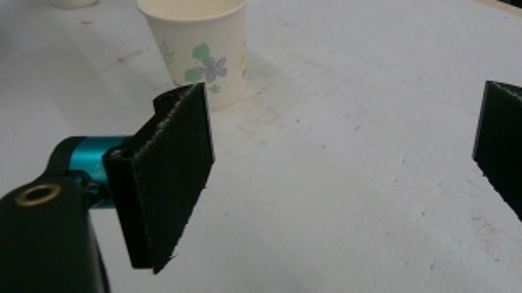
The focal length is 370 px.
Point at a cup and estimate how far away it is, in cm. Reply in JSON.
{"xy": [192, 5], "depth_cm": 27.4}
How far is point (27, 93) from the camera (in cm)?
29.1
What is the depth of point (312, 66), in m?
0.33
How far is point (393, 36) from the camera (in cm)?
37.3
